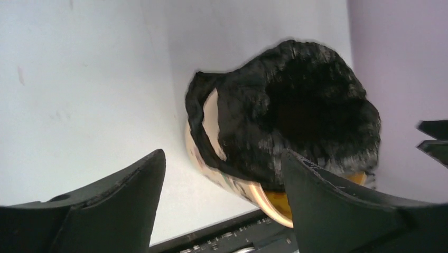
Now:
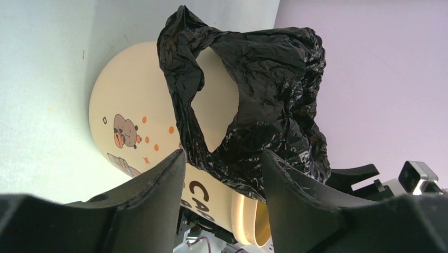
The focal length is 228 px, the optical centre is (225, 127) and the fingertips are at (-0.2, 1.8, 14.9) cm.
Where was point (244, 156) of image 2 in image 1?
[237, 157]
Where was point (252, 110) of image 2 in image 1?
[227, 127]
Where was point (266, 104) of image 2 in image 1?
[233, 119]
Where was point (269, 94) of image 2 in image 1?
[237, 111]
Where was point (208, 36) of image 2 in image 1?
[217, 83]
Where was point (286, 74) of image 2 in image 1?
[250, 93]
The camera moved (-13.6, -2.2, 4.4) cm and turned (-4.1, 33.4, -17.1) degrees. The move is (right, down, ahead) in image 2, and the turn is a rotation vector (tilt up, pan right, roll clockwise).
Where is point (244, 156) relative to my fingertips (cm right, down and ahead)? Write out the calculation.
Match in image 1: (237, 157)
Lens distortion: small
With the camera's turn undone = (237, 157) rotated by (4.1, -33.4, 17.1) degrees = (85, 124)
Shift in x = 85 - 244 = -159 px
Pixels from centre = 85 - 225 = -140 px
Depth = (focal length * move right - pixels from centre * move ahead) / shift = (228 * (-13.6) - (-140) * 4.4) / (-159) = (-3100.8 - (-616)) / (-159) = -2484.8 / (-159) = 15.6 cm
Right of the camera = (x - centre x) * depth / focal length = (244 - 225) * 15.6 / 228 = 1.3 cm
Down from the camera = (y - centre y) * depth / focal length = (156 - 127) * 15.6 / 228 = 2.0 cm
Offset = (right, down, depth) - fingertips = (1.3, 2.0, 15.6) - (-0.2, 1.8, 14.9) = (1.5, 0.2, 0.7) cm
If I closed now, would that point be between the fingertips? yes
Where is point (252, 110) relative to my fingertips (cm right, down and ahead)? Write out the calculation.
Match in image 1: (227, 127)
Lens distortion: small
With the camera's turn undone = (227, 127) rotated by (4.1, -33.4, 17.1) degrees = (82, 87)
Shift in x = 82 - 252 = -170 px
Pixels from centre = 82 - 225 = -143 px
Depth = (focal length * move right - pixels from centre * move ahead) / shift = (228 * (-13.6) - (-143) * 4.4) / (-170) = (-3100.8 - (-629.2)) / (-170) = -2471.6 / (-170) = 14.5 cm
Right of the camera = (x - centre x) * depth / focal length = (252 - 225) * 14.5 / 228 = 1.7 cm
Down from the camera = (y - centre y) * depth / focal length = (110 - 127) * 14.5 / 228 = -1.1 cm
Offset = (right, down, depth) - fingertips = (1.7, -1.1, 14.5) - (-0.2, 1.8, 14.9) = (1.9, -2.9, -0.4) cm
If I closed now, would that point be between the fingertips? no
